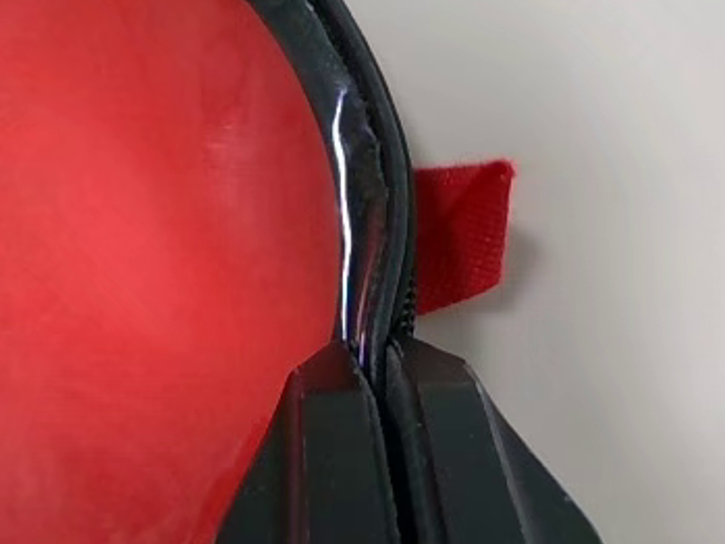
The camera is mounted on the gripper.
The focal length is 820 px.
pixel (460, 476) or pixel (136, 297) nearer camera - pixel (460, 476)
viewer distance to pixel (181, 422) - 4.2 inches
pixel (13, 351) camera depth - 4.4 inches
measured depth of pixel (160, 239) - 4.6 inches
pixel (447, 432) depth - 2.8 inches
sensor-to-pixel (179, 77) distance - 4.8 inches
